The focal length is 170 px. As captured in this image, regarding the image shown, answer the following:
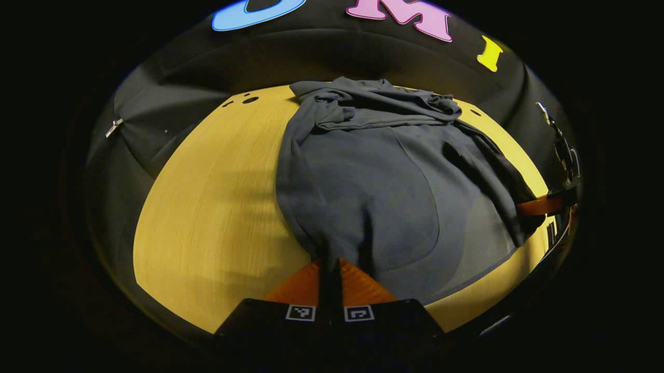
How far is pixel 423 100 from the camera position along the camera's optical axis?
29.8cm

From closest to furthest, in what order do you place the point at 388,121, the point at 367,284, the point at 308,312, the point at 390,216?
1. the point at 308,312
2. the point at 367,284
3. the point at 390,216
4. the point at 388,121

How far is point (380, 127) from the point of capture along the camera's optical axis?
0.273 metres

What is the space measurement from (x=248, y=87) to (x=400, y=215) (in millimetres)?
667

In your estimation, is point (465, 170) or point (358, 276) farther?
point (465, 170)

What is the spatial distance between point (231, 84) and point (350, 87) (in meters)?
0.467

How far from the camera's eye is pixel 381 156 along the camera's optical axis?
223 mm

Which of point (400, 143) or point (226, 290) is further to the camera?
point (400, 143)

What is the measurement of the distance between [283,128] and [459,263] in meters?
0.355

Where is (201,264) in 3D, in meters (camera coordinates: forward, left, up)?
(0.129, 0.151, -0.097)

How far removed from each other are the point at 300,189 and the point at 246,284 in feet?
0.429

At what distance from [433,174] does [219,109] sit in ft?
2.033

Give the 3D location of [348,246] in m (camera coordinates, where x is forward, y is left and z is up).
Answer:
(0.146, -0.016, -0.059)

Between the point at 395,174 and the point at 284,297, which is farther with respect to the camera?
the point at 395,174

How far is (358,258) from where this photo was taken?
5.57 inches

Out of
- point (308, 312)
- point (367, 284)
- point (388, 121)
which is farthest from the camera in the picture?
point (388, 121)

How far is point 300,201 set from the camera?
0.173m

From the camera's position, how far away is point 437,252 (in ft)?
0.446

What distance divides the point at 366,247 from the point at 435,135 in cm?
27.1

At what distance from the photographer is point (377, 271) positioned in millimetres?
130

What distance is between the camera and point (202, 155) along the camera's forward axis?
0.814 ft

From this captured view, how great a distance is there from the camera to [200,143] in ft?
0.919

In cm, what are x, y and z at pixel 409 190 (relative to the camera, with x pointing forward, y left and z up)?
(18.7, -9.5, 0.0)
